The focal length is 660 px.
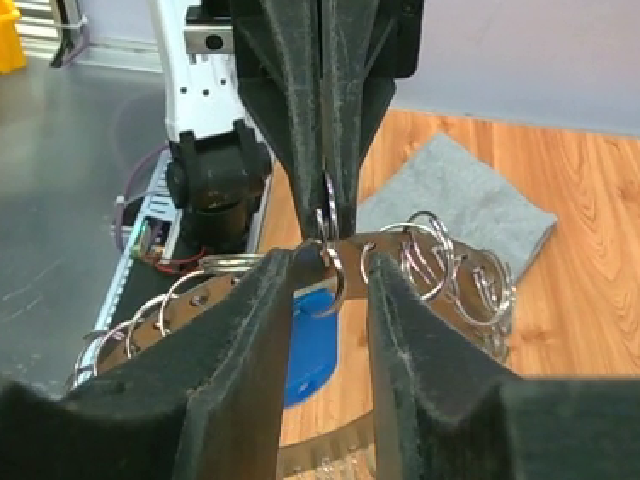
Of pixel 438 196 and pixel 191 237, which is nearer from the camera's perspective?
pixel 191 237

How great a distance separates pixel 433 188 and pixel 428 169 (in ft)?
0.100

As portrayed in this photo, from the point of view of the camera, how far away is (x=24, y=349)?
0.603 m

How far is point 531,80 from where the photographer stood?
2.845ft

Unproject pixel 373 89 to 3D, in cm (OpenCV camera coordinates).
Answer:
(1.7, -4.7, 20.2)

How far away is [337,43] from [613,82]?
814 millimetres

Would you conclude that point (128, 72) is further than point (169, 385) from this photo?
Yes

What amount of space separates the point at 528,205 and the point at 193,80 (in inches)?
15.79

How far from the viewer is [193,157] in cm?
56.4

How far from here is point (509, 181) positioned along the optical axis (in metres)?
0.784

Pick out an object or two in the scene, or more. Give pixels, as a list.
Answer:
- blue tag (312, 346)

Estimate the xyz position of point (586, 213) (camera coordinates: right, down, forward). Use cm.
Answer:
(31.2, -3.1, 75.9)

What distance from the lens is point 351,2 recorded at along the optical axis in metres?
0.160

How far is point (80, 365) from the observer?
58.8 centimetres

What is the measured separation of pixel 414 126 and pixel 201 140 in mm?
350

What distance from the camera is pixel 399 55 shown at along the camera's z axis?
0.213 metres

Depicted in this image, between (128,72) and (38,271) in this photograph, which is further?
(128,72)

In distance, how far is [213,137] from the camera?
569mm
